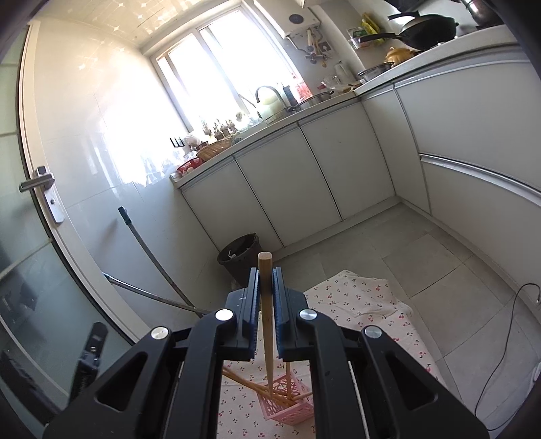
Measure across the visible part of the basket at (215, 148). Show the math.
Physical size ≈ 24.2 cm
Opposite edges: (199, 157), (232, 137)
Apparent size = √((232 − 199)² + (157 − 137)²) = 39 px
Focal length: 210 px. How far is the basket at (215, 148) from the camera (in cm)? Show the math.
Depth = focal length × physical size / apparent size = 210 × 24.2 / 39 = 130.3 cm
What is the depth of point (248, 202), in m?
1.22
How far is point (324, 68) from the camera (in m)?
1.30
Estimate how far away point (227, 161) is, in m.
1.14
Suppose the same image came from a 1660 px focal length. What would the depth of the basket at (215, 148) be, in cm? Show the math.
Depth = focal length × physical size / apparent size = 1660 × 24.2 / 39 = 1030.1 cm
